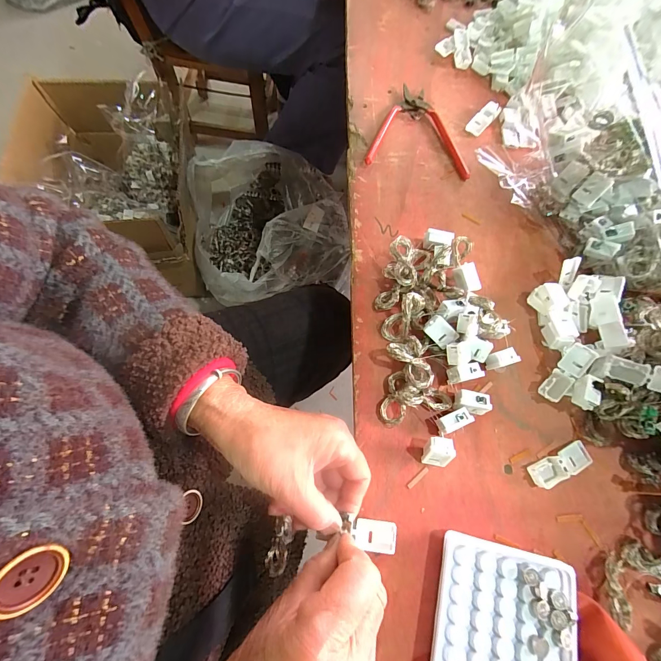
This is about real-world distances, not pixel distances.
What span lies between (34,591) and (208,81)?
1297mm

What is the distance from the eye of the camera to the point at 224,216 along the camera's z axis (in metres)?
0.877

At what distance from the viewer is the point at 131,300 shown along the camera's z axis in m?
0.240

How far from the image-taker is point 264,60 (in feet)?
2.475

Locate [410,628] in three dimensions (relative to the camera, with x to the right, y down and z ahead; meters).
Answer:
(0.057, 0.212, 0.237)

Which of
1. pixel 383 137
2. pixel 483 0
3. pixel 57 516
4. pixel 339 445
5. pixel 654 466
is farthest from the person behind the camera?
pixel 483 0

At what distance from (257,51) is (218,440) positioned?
88.7cm

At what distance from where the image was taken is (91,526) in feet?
0.439

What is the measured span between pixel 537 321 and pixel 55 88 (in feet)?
3.427

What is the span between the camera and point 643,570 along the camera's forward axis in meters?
0.252

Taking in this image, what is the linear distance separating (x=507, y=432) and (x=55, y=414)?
1.030 ft

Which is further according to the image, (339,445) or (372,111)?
(372,111)

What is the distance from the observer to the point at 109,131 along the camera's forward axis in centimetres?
82.7

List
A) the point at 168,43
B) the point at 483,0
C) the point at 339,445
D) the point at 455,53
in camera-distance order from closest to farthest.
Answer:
the point at 339,445 → the point at 455,53 → the point at 483,0 → the point at 168,43

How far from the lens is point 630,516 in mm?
276

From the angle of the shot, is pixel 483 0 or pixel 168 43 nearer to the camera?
pixel 483 0

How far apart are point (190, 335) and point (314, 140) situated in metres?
0.780

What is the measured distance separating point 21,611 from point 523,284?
413 millimetres

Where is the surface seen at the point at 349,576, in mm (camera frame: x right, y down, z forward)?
(10, 130, 176)

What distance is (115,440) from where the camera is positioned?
0.545ft

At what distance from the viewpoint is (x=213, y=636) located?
24.2 centimetres

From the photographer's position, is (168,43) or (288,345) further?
(168,43)

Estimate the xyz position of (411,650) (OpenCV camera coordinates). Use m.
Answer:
(0.057, 0.224, 0.233)
